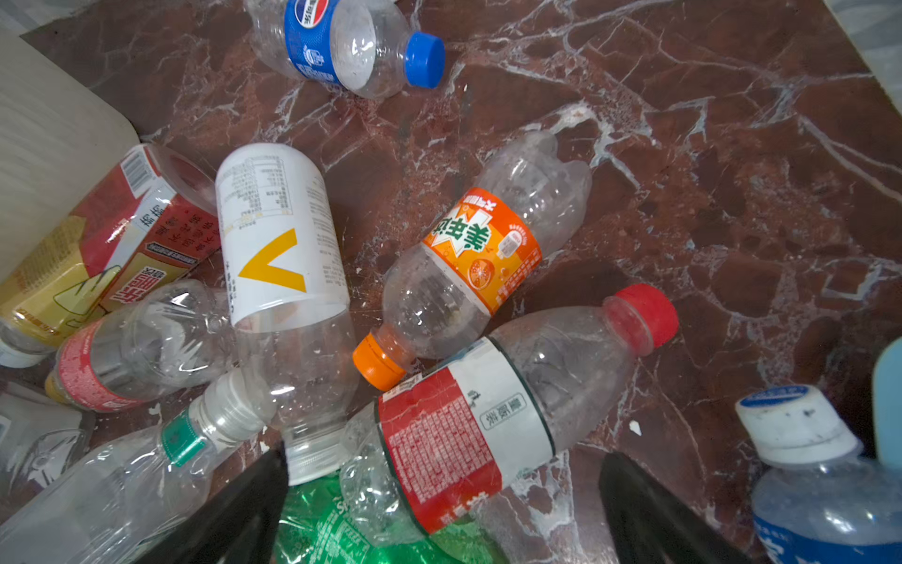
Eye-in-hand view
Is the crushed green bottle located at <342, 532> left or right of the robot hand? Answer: The crushed green bottle located at <342, 532>? left.
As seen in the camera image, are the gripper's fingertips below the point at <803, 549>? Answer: No.
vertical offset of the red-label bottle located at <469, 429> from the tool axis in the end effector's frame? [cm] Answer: It's 2.3 centimeters down.
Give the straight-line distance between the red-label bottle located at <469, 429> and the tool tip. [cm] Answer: approx 4.2 centimeters
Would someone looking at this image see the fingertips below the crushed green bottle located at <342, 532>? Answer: No.
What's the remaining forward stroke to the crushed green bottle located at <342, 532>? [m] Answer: 0.026 meters ahead.
